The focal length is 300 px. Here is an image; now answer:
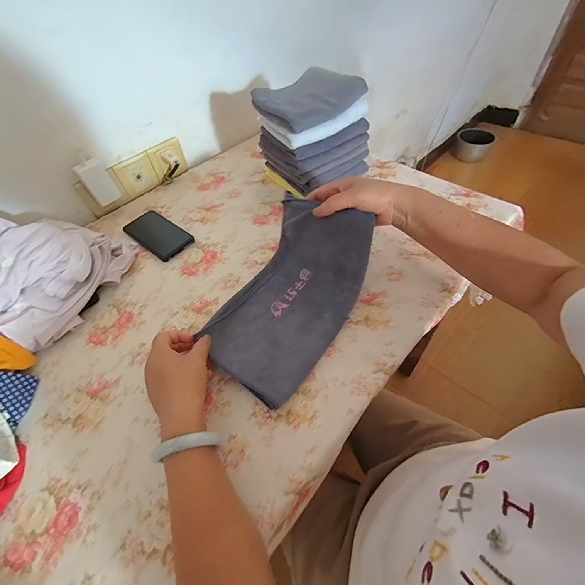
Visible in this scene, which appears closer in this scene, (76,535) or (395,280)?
(76,535)

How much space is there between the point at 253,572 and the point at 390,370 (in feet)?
0.877

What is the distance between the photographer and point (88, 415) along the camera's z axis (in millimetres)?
402

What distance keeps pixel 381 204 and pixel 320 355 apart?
226 mm

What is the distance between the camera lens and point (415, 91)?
1.436 meters

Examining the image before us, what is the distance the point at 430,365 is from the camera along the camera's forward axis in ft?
3.806

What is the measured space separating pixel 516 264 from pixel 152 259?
59.0cm

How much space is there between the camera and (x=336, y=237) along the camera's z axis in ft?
1.505

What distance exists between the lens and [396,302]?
478mm

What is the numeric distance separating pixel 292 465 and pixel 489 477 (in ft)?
0.656

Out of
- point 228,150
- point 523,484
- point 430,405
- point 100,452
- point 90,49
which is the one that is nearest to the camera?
point 523,484

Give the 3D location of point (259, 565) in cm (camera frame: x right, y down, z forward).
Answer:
(-3.0, 24.7, 26.7)

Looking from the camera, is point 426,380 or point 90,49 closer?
point 90,49

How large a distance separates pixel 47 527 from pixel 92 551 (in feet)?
0.209

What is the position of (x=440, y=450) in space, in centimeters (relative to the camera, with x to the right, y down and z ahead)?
(22.9, 24.6, 45.9)

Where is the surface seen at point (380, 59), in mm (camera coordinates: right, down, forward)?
(383, -1017, 1288)

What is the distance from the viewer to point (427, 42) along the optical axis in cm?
119.1

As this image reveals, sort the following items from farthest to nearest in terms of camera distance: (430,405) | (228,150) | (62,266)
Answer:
(430,405)
(228,150)
(62,266)

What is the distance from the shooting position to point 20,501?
0.349 m

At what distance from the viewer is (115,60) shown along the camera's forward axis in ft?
2.007

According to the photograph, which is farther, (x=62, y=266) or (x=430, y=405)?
(x=430, y=405)

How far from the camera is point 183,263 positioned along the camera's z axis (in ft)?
1.851

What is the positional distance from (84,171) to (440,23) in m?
1.351
